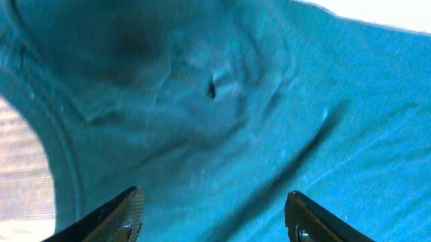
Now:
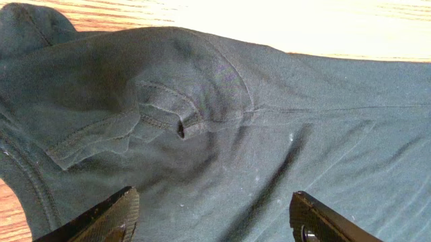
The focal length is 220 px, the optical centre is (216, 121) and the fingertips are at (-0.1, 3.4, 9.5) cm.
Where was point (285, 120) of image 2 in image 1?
[324, 92]
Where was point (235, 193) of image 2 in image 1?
[258, 165]
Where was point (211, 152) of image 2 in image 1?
[240, 119]
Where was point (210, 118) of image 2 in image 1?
[245, 81]
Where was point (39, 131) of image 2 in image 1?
[66, 77]
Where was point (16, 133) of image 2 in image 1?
[42, 76]
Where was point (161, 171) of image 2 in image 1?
[185, 133]
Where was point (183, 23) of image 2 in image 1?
out of view
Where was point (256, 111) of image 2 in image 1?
[295, 77]
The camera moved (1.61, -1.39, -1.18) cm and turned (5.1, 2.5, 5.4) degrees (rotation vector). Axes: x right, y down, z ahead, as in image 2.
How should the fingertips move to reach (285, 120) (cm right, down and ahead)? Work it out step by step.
Match in image 1: (324, 92)
Lens distortion: small
With the camera's turn undone = (324, 92) rotated by (-5.1, -2.5, -5.4) degrees = (309, 103)
Parallax in x = 309 - 285 = 24 px
Pixels from centre = 309 - 216 = 93 px
Depth = (focal length * move right - pixels from centre * move ahead) / parallax = (220 * 1.61 - 93 * (-1.18)) / 24 = (354.2 - (-109.74)) / 24 = 463.94 / 24 = 19.3 cm
Right of the camera = (x - centre x) * depth / focal length = (285 - 216) * 19.3 / 220 = 6.1 cm
Down from the camera = (y - centre y) * depth / focal length = (120 - 121) * 19.3 / 220 = -0.1 cm
From the fingertips = (right, down, depth) - fingertips = (6.1, -0.1, 19.3) - (-0.1, 3.4, 9.5) = (6.2, -3.5, 9.8) cm
Would the fingertips close on that exact spot? no
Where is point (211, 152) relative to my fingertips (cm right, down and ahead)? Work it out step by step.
Match in image 1: (240, 119)
Lens distortion: small
With the camera's turn undone = (240, 119) rotated by (-5.1, -2.5, -5.4) degrees = (231, 137)
Parallax in x = 231 - 211 = 20 px
Pixels from centre = 231 - 216 = 15 px
Depth = (focal length * move right - pixels from centre * move ahead) / parallax = (220 * 1.61 - 15 * (-1.18)) / 20 = (354.2 - (-17.7)) / 20 = 371.9 / 20 = 18.6 cm
Right of the camera = (x - centre x) * depth / focal length = (211 - 216) * 18.6 / 220 = -0.4 cm
Down from the camera = (y - centre y) * depth / focal length = (152 - 121) * 18.6 / 220 = 2.6 cm
From the fingertips = (right, down, depth) - fingertips = (-0.4, 2.6, 18.6) - (-0.1, 3.4, 9.5) = (-0.3, -0.8, 9.1) cm
Would the fingertips close on that exact spot? no
